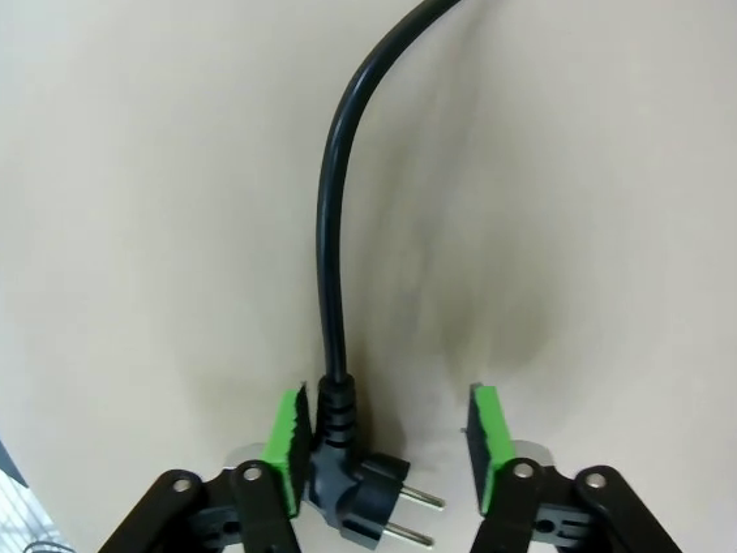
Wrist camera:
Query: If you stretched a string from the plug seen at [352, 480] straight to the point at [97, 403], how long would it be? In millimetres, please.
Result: 114
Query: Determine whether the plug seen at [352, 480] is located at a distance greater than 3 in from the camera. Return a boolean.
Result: True
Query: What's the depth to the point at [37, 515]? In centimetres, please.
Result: 39.2
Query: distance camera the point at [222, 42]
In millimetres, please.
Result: 135
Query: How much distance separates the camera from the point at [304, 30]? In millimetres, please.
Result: 134
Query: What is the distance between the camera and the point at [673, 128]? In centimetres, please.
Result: 13.5
